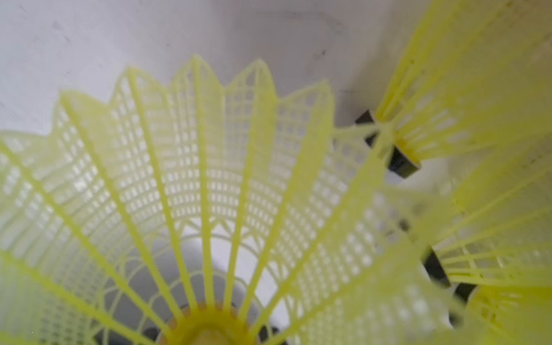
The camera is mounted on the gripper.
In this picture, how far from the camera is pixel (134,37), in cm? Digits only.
10.4
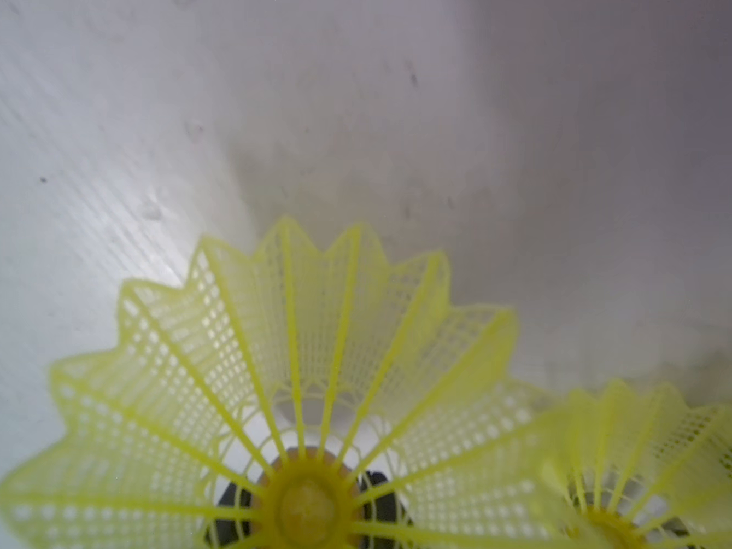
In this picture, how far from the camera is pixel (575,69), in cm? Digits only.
7.9
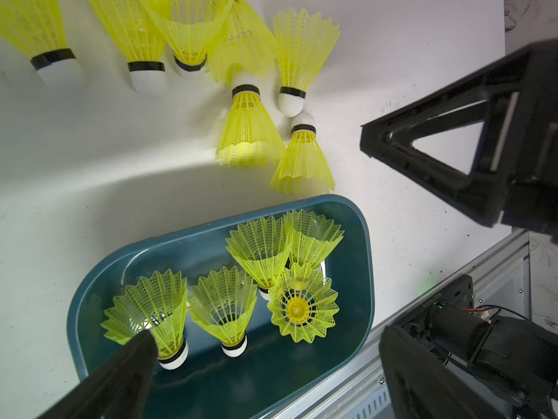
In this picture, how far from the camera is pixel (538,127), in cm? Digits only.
9.3
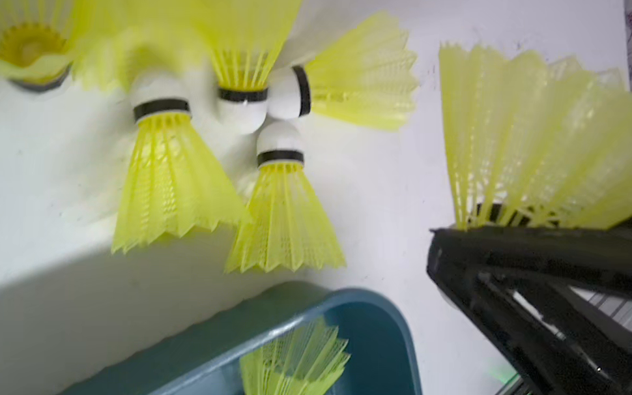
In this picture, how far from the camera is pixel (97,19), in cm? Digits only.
15.4
